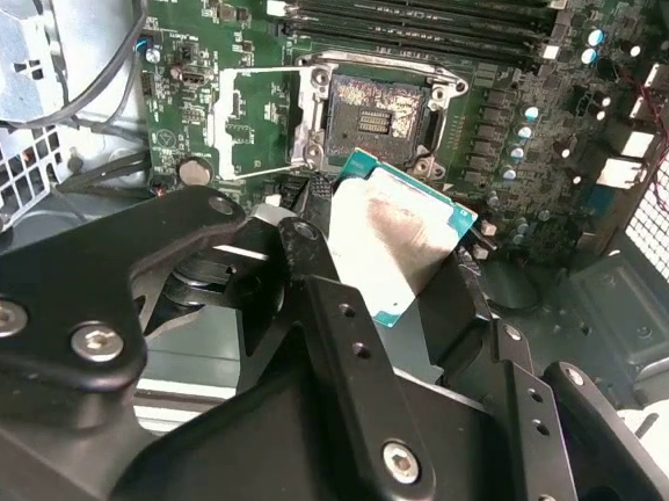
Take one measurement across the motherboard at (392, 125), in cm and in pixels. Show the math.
Real span ≈ 30.1 cm
Edges: (148, 125), (646, 125)
Span in the image = 646 − 148 = 498 px
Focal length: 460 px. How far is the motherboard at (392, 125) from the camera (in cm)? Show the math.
Distance from the camera = focal length × real span / span in the image = 460 × 30.1 / 498 = 27.8 cm
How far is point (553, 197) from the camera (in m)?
0.32
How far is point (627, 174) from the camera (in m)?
0.27
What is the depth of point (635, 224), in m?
0.28
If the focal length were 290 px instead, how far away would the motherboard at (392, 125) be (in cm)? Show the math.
Distance from the camera = focal length × real span / span in the image = 290 × 30.1 / 498 = 17.5 cm
